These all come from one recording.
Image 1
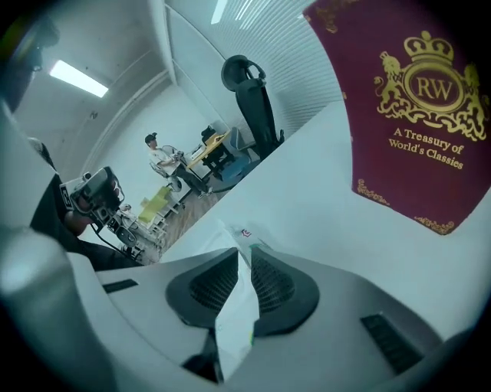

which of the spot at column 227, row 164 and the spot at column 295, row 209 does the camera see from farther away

the spot at column 227, row 164

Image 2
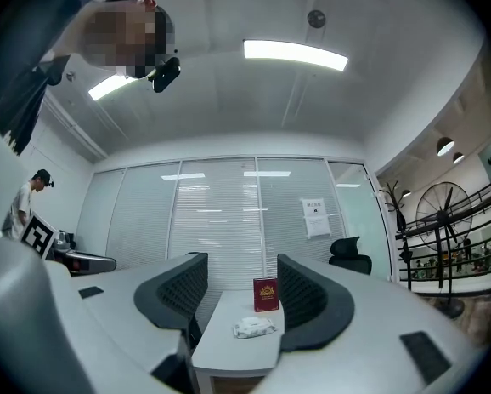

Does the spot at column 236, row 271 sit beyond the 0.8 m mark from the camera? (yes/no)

yes

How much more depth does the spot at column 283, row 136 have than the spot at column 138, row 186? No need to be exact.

0.4 m

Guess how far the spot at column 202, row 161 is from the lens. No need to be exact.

1.7 m

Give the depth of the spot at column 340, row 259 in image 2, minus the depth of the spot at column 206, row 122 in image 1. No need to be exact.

-1.7 m

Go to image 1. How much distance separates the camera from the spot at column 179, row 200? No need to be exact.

2.9 m

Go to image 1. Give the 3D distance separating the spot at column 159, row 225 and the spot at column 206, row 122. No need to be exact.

2.9 m

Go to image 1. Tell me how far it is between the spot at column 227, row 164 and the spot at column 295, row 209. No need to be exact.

2.7 m

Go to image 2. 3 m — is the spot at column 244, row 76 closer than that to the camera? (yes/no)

yes

